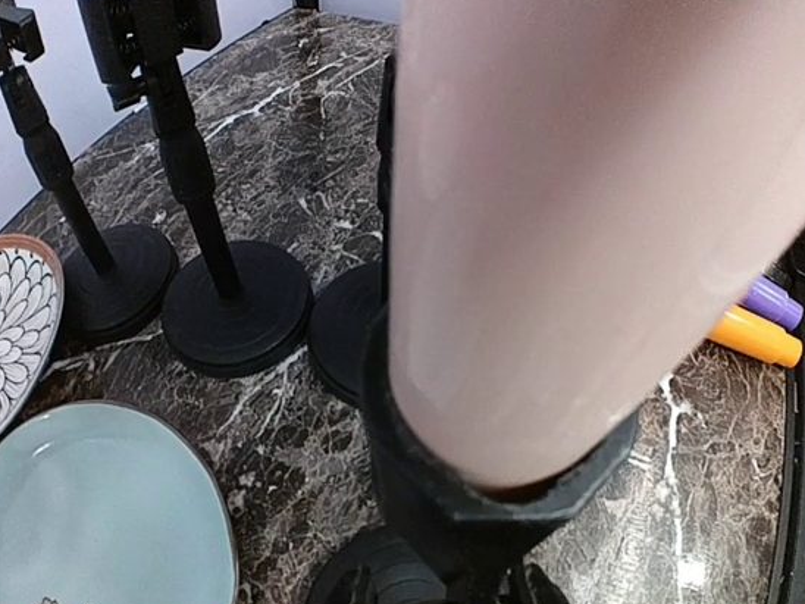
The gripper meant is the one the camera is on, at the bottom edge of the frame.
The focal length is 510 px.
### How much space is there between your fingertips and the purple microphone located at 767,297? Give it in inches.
About 14.8 in.

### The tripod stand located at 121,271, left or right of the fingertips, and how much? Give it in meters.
0.233 m to the left.

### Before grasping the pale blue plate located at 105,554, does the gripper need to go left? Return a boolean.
True

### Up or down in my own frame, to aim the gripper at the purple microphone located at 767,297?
Down.

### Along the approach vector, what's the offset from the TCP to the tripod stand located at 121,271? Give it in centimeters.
About 24.9 cm.

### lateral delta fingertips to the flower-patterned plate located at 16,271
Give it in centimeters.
34.5 cm to the left.

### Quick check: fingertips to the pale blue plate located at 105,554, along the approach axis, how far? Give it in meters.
About 0.087 m.

